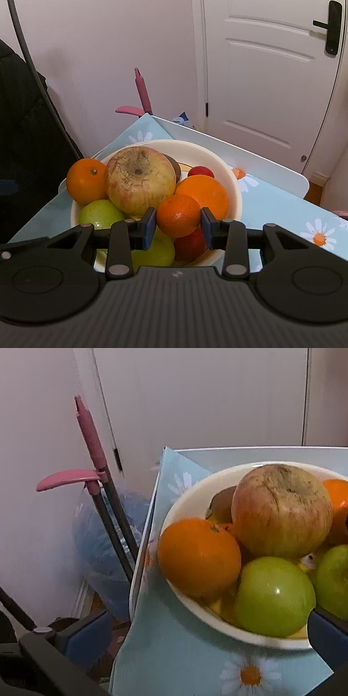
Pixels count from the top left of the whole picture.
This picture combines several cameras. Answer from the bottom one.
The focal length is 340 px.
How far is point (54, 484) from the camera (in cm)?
47.2
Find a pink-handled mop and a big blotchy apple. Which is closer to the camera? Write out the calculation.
Pink-handled mop: pixel (94, 444), depth ≈ 44.7 cm
Big blotchy apple: pixel (281, 510), depth ≈ 20.8 cm
Depths: 20.8 < 44.7
Answer: big blotchy apple
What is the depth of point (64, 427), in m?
1.009
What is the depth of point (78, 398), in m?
0.395
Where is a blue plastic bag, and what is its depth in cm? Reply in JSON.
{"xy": [100, 549], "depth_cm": 88.1}
